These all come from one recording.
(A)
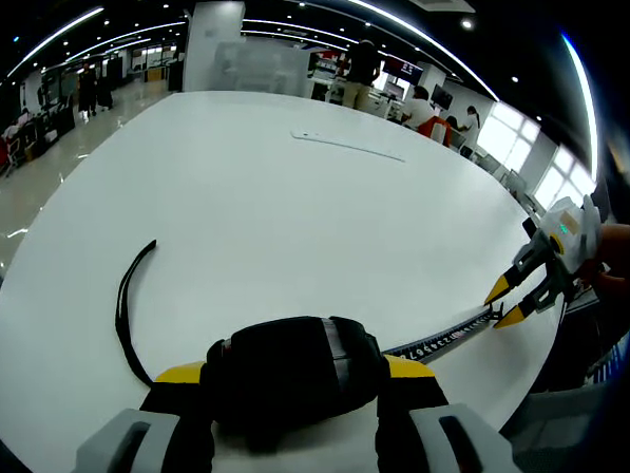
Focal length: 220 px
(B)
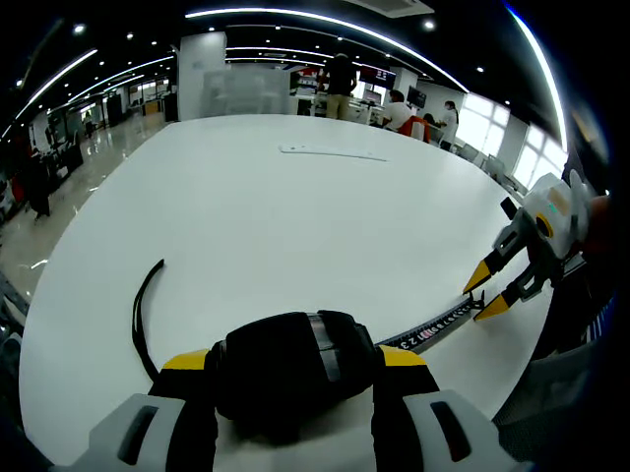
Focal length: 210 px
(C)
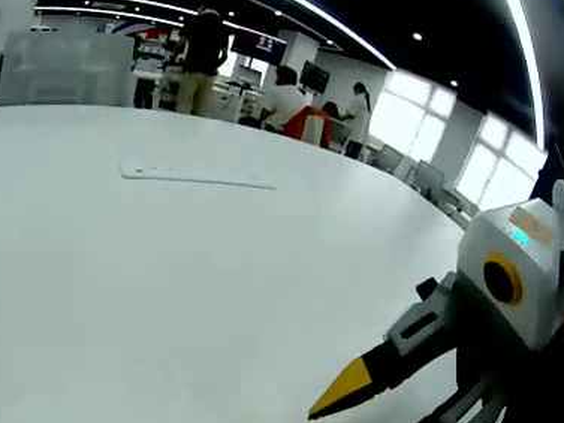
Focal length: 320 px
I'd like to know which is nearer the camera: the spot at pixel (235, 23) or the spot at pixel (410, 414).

the spot at pixel (410, 414)

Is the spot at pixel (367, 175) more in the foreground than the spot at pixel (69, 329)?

no

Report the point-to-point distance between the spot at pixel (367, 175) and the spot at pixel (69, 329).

approximately 1.096 m

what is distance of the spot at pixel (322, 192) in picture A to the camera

approximately 0.292 m

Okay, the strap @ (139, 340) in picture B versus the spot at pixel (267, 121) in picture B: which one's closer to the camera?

the strap @ (139, 340) in picture B

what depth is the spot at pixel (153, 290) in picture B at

approximately 0.166 m

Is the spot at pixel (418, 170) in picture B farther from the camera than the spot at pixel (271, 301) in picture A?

yes

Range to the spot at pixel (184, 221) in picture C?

approximately 0.381 m

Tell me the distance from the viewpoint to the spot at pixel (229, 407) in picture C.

approximately 0.187 m

